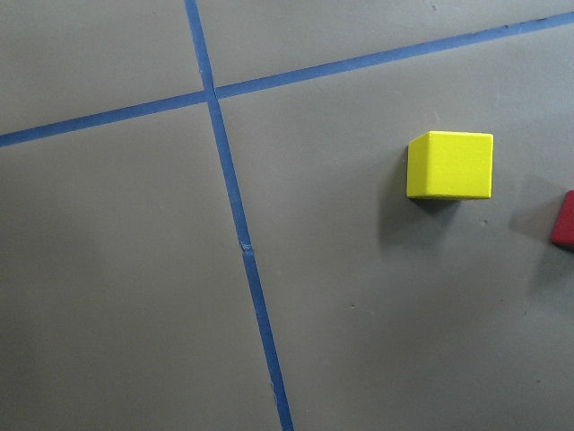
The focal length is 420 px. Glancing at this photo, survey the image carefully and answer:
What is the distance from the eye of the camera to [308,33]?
1.176ft

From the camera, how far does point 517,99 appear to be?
365 millimetres

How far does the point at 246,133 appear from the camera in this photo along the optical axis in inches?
13.98

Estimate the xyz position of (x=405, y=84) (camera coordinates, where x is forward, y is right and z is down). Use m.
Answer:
(0.361, 0.102, -0.115)

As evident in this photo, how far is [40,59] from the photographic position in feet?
1.145

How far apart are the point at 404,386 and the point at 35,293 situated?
1.052ft

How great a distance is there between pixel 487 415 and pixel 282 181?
0.268 metres

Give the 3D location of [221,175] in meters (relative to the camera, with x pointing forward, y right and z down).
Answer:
(0.354, -0.055, -0.036)

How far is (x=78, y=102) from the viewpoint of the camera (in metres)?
0.350

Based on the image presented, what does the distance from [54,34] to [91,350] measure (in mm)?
267

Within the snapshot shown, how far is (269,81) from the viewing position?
35.6 cm

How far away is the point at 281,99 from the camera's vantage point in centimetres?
35.7

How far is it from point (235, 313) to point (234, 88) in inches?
7.52

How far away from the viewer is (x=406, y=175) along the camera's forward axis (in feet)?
1.181

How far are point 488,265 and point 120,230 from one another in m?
0.316

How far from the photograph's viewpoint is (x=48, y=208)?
0.347 metres

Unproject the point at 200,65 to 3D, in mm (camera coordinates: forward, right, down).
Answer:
(354, -74, -130)

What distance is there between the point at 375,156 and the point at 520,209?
13.6 centimetres
